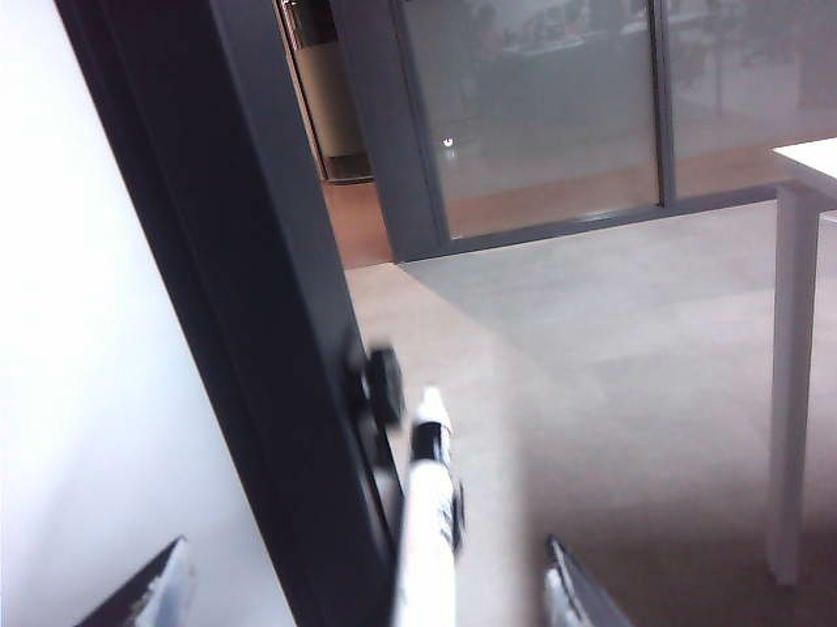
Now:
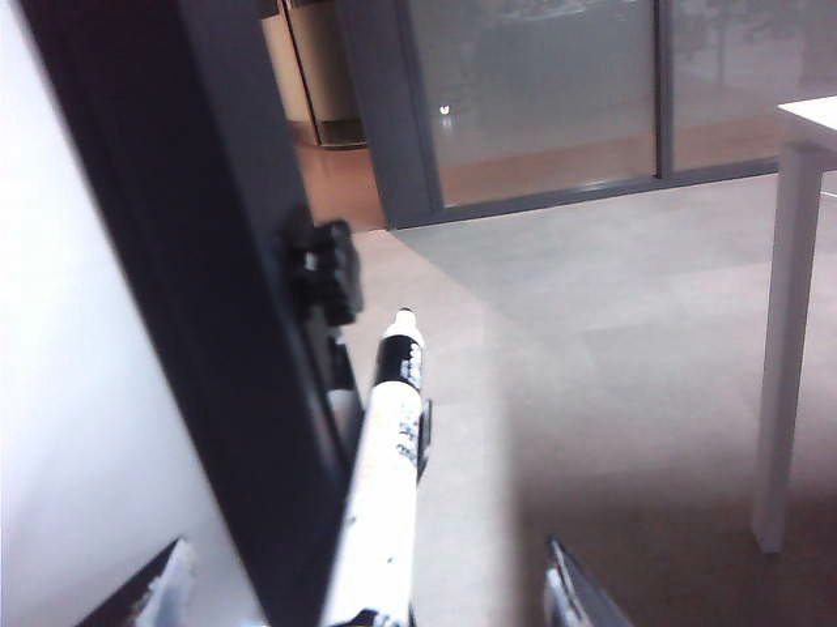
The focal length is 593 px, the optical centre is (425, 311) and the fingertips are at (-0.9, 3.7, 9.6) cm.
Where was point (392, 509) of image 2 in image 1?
[439, 591]
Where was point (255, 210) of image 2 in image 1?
[325, 347]
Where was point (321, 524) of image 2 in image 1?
[372, 592]
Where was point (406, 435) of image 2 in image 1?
[442, 519]
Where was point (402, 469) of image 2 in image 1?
[443, 554]
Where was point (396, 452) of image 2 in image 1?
[438, 537]
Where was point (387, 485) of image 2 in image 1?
[433, 568]
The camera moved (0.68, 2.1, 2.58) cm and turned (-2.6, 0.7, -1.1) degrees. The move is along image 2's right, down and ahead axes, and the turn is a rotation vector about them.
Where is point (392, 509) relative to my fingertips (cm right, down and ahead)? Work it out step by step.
Same point in image 1: (439, 591)
Lens distortion: small
With the camera's turn undone = (439, 591) rotated by (2.6, -0.7, 1.1) degrees = (427, 559)
Parallax in y = 559 - 509 = 50 px
Pixels from centre = 559 - 311 = 248 px
Depth = (focal length * move down - pixels from centre * move ahead) / parallax = (593 * 2.1 - 248 * 2.58) / 50 = (1245.3 - 639.84) / 50 = 605.46 / 50 = 12.1 cm
Right of the camera = (x - centre x) * depth / focal length = (392 - 425) * 12.1 / 593 = -0.7 cm
Down from the camera = (y - centre y) * depth / focal length = (509 - 311) * 12.1 / 593 = 4.0 cm
Offset = (right, down, depth) - fingertips = (-0.7, 4.0, 12.1) - (-0.9, 3.7, 9.6) = (0.2, 0.3, 2.5) cm
If I closed now, would that point be between the fingertips? no
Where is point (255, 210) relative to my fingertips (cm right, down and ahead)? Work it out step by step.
Same point in image 1: (325, 347)
Lens distortion: small
With the camera's turn undone = (325, 347) rotated by (2.6, -0.7, 1.1) degrees = (317, 318)
Parallax in y = 318 - 210 = 108 px
Pixels from centre = 318 - 311 = 7 px
Depth = (focal length * move down - pixels from centre * move ahead) / parallax = (593 * 2.1 - 7 * 2.58) / 108 = (1245.3 - 18.06) / 108 = 1227.24 / 108 = 11.4 cm
Right of the camera = (x - centre x) * depth / focal length = (255 - 425) * 11.4 / 593 = -3.3 cm
Down from the camera = (y - centre y) * depth / focal length = (210 - 311) * 11.4 / 593 = -1.9 cm
Offset = (right, down, depth) - fingertips = (-3.3, -1.9, 11.4) - (-0.9, 3.7, 9.6) = (-2.4, -5.6, 1.8) cm
If I closed now, would that point be between the fingertips? no
